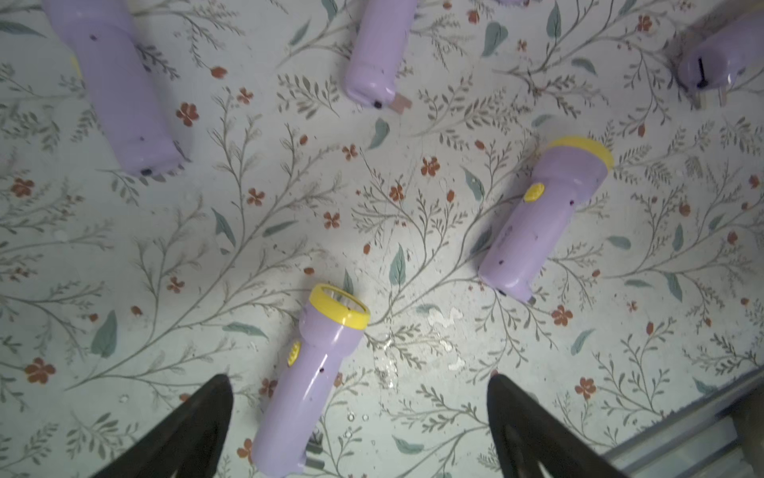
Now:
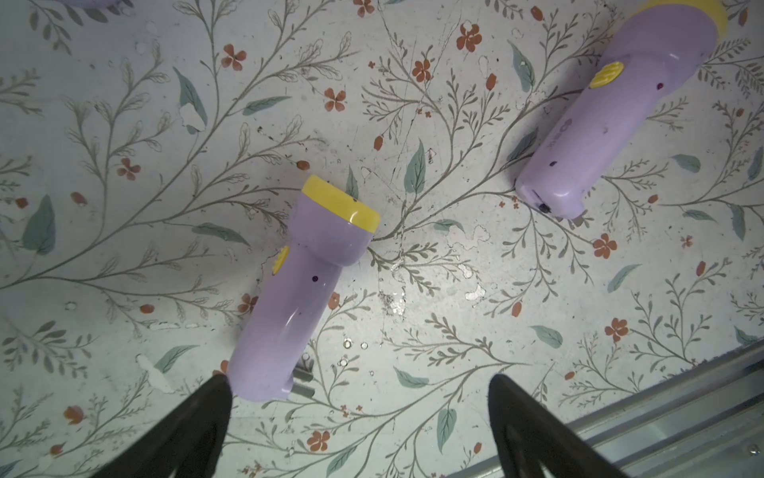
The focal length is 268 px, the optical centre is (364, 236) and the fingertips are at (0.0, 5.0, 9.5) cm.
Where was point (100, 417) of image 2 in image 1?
out of view
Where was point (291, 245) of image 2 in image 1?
[302, 344]
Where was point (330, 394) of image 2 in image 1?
[338, 465]
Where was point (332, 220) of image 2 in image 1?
[332, 325]
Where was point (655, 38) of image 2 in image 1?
[563, 168]
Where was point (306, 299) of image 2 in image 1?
[315, 387]
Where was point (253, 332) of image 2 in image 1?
[272, 418]
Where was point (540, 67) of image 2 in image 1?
[487, 181]
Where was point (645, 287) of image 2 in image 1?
[604, 348]
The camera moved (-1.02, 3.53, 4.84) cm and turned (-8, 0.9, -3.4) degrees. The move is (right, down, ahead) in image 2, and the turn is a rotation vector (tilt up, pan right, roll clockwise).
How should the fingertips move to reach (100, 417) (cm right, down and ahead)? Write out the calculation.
Same point in image 1: out of view, so can't triangulate
Depth ≈ 17.4 cm
Right of the camera ≈ -17.2 cm
Down from the camera ≈ 11.1 cm
Offset = (right, down, depth) - fingertips = (-17.2, 11.1, 17.4) - (0.0, 5.0, 9.5) = (-17.2, 6.1, 7.9) cm
Would closing now pinch that exact spot? no
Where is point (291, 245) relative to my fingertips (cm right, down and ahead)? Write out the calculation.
Same point in image 1: (302, 344)
Lens distortion: small, but non-square pixels can throw off triangulation
Depth ≈ 14.7 cm
Right of the camera = (x - centre x) · depth / focal length = (291 - 364) · 14.7 / 268 = -4.0 cm
Down from the camera = (y - centre y) · depth / focal length = (245 - 236) · 14.7 / 268 = 0.5 cm
Offset = (right, down, depth) - fingertips = (-4.0, 0.5, 14.7) - (0.0, 5.0, 9.5) = (-4.0, -4.5, 5.2) cm
Would closing now pinch that exact spot? no
